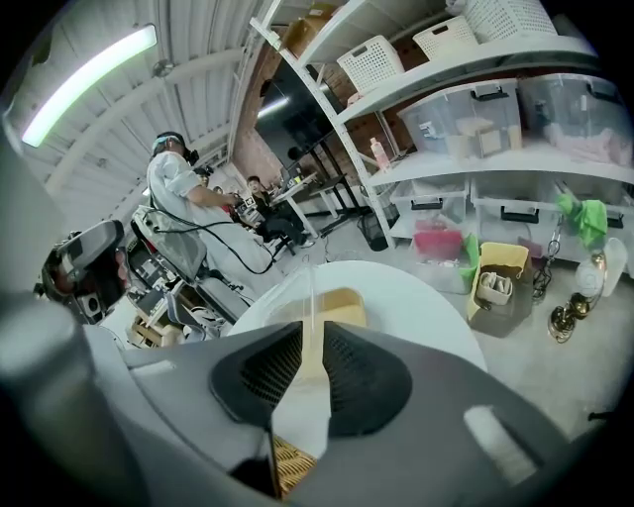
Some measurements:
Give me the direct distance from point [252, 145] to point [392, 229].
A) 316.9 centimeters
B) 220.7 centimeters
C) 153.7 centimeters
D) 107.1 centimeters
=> A
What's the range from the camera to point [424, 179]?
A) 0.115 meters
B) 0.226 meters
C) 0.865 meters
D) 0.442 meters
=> C
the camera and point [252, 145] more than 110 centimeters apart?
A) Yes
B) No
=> A
